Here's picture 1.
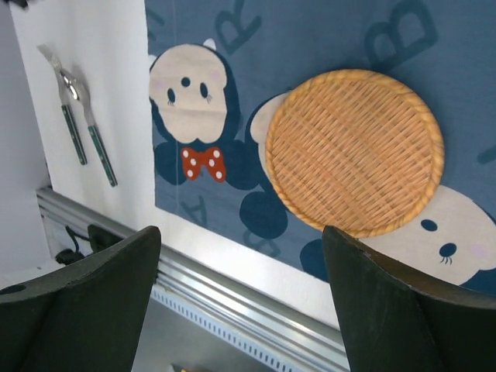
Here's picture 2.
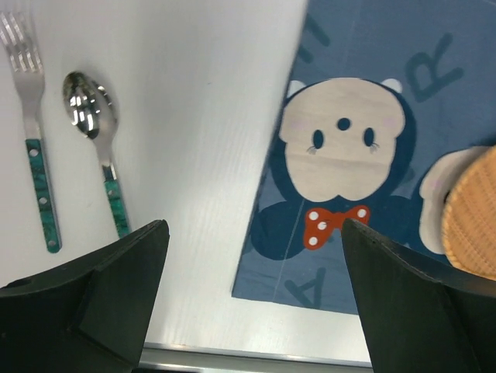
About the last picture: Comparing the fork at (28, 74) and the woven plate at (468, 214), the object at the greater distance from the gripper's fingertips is the woven plate.
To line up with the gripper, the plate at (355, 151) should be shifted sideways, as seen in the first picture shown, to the left.
